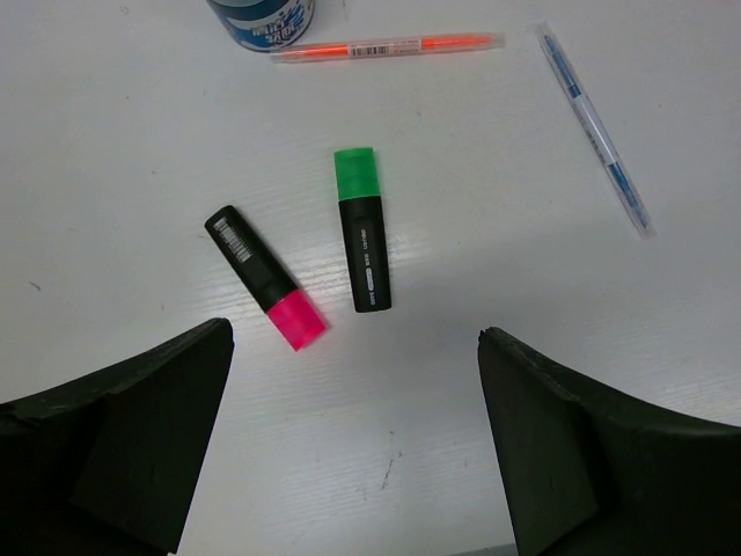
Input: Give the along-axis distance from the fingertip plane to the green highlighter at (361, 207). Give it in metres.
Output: About 0.136 metres
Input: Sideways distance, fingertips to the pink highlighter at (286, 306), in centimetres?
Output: 4.8 centimetres left
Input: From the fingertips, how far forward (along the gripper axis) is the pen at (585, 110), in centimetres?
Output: About 18.7 centimetres
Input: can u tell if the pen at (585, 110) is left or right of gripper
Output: Right
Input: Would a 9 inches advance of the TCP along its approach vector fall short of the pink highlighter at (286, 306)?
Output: No
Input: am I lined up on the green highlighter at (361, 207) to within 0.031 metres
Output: No
